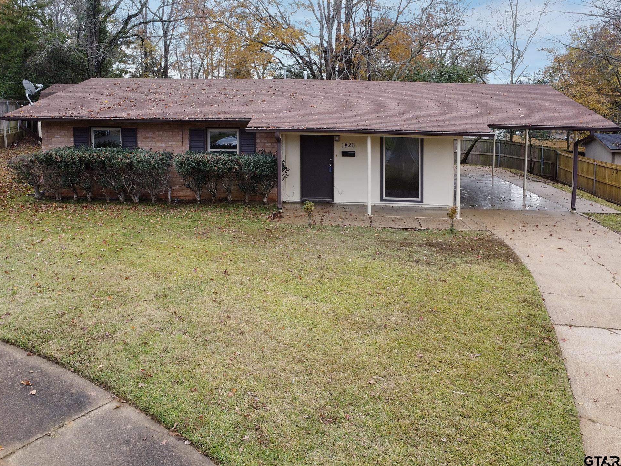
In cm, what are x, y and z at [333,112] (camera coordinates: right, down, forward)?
(65, -347, 1441)

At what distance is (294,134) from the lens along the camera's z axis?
1464 cm

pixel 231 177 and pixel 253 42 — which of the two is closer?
pixel 231 177

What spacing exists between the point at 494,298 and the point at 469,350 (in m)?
1.91

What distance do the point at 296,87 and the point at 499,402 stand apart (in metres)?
14.2

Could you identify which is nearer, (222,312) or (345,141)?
(222,312)

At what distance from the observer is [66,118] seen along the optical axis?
14385 millimetres

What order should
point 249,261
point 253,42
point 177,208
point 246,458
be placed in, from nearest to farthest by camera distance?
1. point 246,458
2. point 249,261
3. point 177,208
4. point 253,42

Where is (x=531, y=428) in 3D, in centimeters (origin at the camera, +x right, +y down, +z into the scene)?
(196, 173, 445)

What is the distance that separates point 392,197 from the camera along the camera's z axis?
15108mm

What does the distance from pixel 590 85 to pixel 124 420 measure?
28837 mm

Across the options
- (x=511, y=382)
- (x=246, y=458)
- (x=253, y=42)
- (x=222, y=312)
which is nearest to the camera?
(x=246, y=458)

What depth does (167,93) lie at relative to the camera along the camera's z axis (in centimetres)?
1665

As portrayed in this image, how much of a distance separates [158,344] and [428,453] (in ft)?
10.7

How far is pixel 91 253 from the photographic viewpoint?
9278 millimetres

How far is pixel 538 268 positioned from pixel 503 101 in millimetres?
8827

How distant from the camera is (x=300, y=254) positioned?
9686 mm

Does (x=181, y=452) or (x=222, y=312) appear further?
(x=222, y=312)

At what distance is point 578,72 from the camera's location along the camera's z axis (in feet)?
89.5

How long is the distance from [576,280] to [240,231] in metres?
6.86

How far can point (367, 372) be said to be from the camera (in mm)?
5334

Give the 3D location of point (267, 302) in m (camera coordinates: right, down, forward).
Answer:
(-0.63, 1.00, 7.22)

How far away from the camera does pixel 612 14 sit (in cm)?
2191
